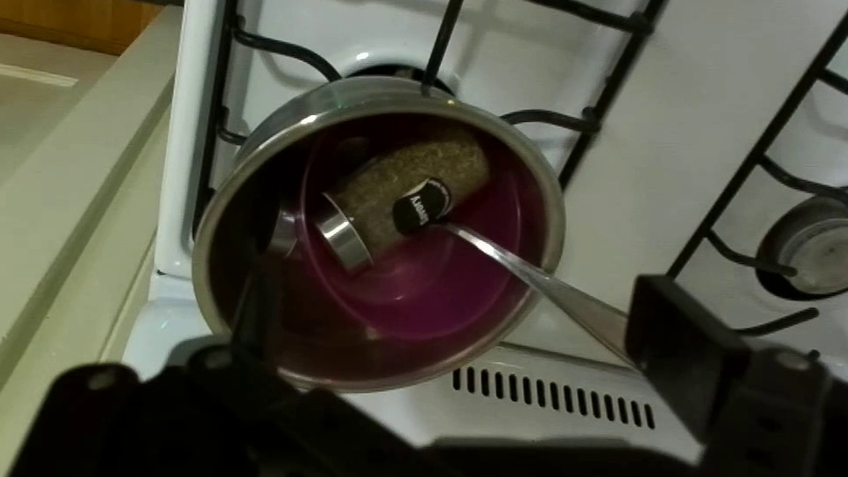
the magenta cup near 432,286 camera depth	0.35 metres
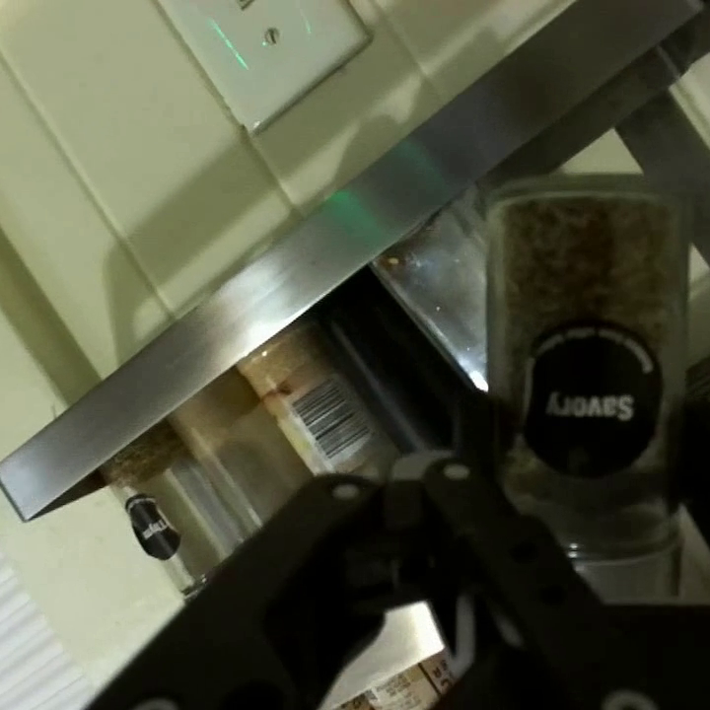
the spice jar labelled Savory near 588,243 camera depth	0.14 metres
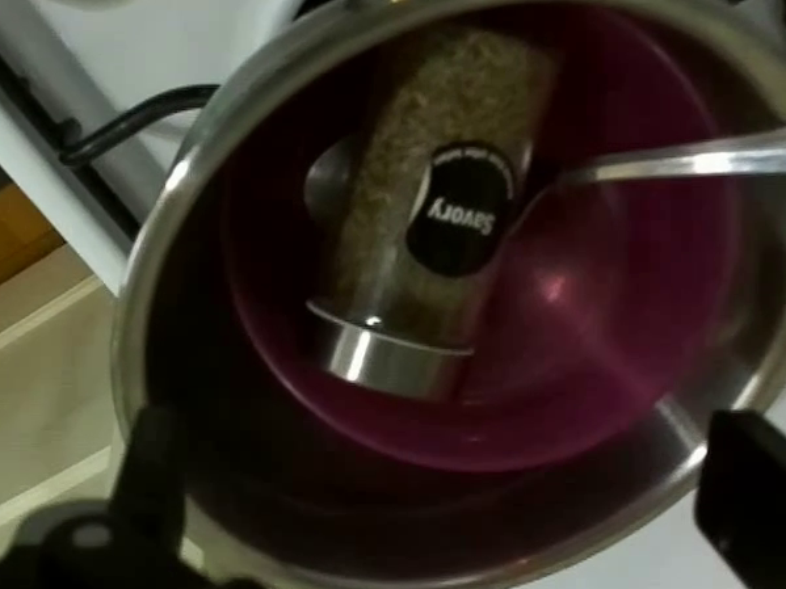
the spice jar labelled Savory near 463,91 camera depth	0.22 metres
